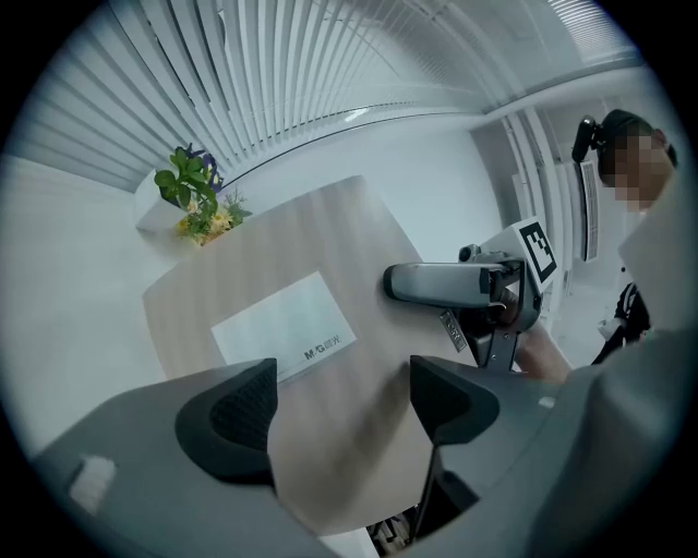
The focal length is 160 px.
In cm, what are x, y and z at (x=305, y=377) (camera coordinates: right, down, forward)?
(-3.3, 7.8, 11.4)

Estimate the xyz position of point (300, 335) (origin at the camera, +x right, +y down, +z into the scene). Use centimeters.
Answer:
(-3.6, 4.4, 11.8)

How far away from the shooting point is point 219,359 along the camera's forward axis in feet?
0.357

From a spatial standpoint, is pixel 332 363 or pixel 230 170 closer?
pixel 332 363

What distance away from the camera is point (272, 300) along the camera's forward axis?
119 millimetres

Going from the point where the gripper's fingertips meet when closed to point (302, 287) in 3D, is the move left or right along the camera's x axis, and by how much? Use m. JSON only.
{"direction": "left", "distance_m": 0.043}

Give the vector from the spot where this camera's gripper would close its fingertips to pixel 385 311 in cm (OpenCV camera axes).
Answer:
(2.1, -2.7, 1.5)

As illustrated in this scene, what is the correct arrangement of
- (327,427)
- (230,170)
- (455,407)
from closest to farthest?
(455,407)
(327,427)
(230,170)

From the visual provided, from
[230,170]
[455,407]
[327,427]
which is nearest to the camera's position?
[455,407]

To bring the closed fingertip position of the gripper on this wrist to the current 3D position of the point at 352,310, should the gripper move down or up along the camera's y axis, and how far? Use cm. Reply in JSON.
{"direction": "up", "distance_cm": 2.8}

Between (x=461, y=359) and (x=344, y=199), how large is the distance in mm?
178

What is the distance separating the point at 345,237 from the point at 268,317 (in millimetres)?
87

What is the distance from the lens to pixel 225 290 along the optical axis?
0.116 metres

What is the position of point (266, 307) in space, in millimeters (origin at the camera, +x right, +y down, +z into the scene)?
(-63, 24, 118)

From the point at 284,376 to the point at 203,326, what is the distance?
0.082 m

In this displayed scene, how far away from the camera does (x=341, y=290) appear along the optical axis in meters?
0.124

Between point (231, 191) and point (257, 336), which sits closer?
point (257, 336)

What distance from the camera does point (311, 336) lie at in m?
0.118

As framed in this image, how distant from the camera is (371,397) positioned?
0.116m

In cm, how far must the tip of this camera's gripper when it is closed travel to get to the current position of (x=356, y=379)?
2.8

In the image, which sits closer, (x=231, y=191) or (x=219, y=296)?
(x=219, y=296)

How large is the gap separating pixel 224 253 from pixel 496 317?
0.844 feet

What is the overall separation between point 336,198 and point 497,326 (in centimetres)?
19.5

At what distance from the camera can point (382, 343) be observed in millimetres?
122

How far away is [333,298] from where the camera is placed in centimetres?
12.2

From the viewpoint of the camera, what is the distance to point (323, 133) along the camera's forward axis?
39.0 centimetres

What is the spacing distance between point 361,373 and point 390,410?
46mm
